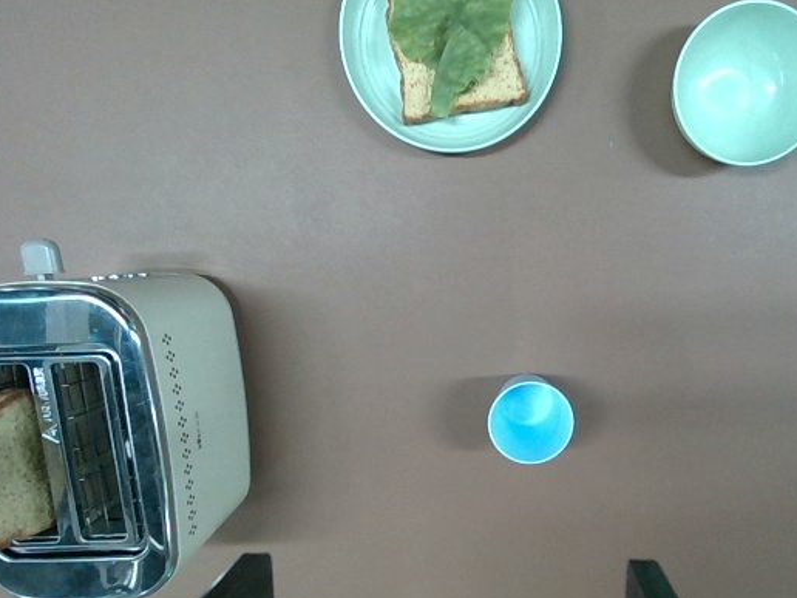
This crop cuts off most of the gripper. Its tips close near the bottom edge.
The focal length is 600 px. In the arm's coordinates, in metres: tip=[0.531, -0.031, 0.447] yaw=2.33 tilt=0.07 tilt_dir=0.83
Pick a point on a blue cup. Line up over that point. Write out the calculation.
Blue cup: pixel (530, 421)
Where the gripper would land: (476, 357)
Error right in the image ≈ 0.053 m
Error up in the image ≈ -0.063 m
Image right, in the arm's axes = (cos(yaw), sin(yaw)) = (cos(2.33), sin(2.33)) = (-0.688, 0.725)
Image up, in the arm's axes = (-sin(yaw), cos(yaw)) = (-0.725, -0.688)
Move = error right × image right + error up × image up = 0.053 × (-0.688, 0.725) + (-0.063) × (-0.725, -0.688) = (0.009, 0.082) m
Target = tip + move = (0.531, -0.031) + (0.009, 0.082) = (0.540, 0.051) m
Length of the move = √(0.009² + 0.082²) = 0.082 m
Lined up before moving (within 0.02 m)? 0.082 ≥ 0.02, so no
